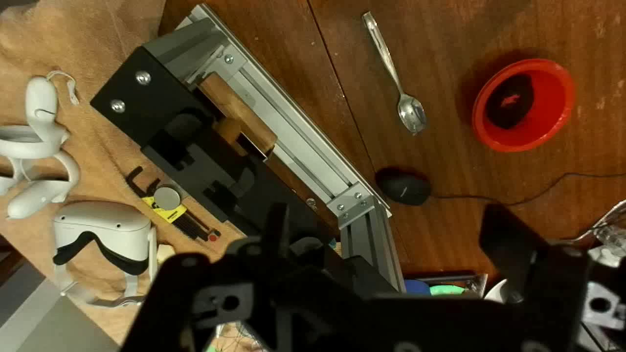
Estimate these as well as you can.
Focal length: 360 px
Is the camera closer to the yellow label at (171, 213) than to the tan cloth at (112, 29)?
no
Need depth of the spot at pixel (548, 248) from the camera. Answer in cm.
approximately 12.3 cm
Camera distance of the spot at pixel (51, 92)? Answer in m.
approximately 0.572 m
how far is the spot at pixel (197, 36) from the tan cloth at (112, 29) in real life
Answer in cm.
approximately 20.0 cm
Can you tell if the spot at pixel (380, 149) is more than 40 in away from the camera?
no
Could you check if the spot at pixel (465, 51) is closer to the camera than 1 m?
yes
